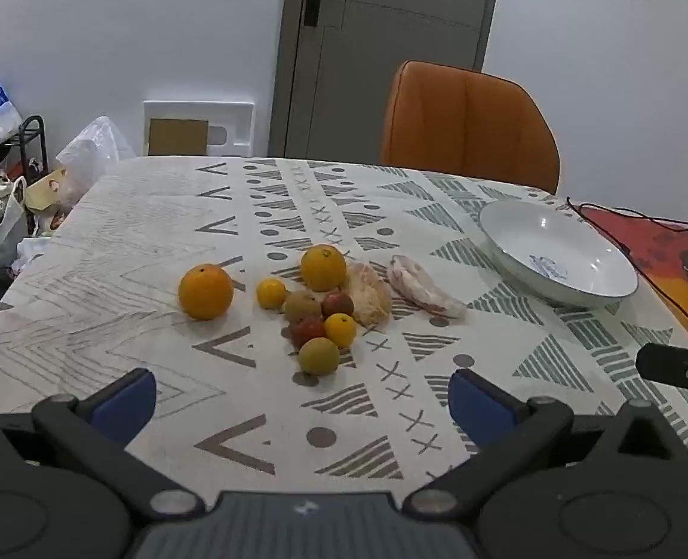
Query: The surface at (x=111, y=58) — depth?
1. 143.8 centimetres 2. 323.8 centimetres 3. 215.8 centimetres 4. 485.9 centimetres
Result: 1
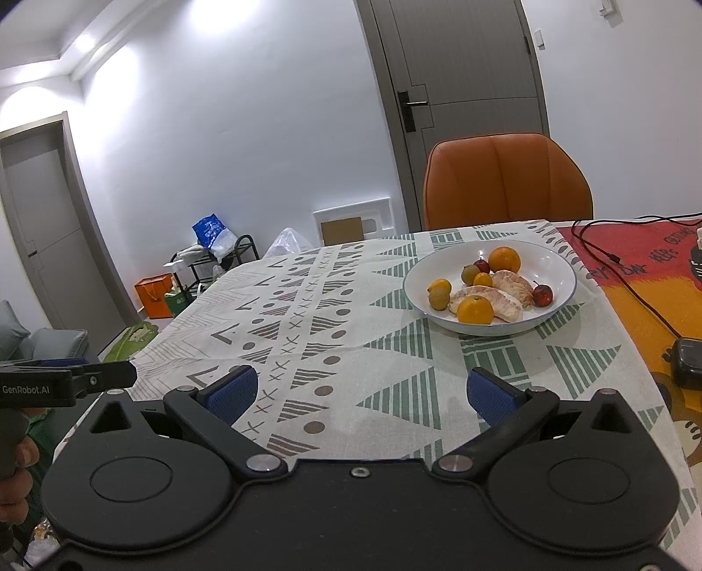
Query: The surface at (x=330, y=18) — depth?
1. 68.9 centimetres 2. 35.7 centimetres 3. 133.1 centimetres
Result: 3
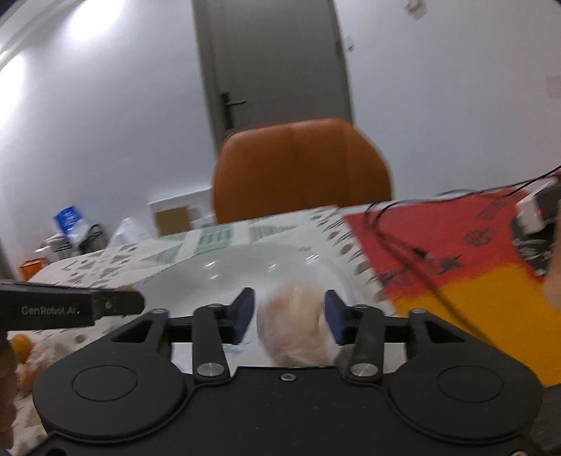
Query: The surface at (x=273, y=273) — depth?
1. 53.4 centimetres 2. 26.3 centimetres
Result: 2
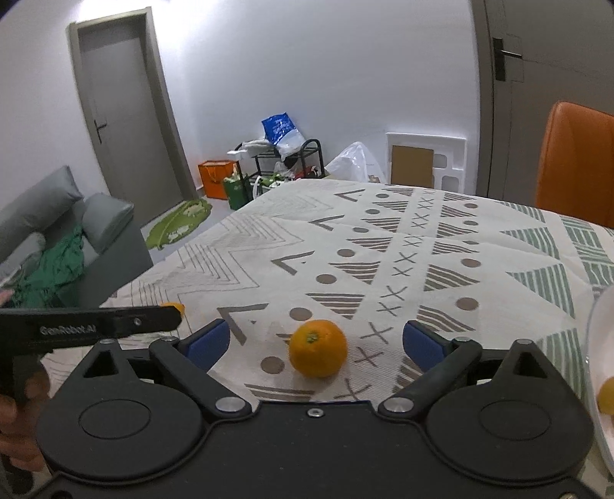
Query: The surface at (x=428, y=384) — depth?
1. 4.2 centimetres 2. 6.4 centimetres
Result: 2
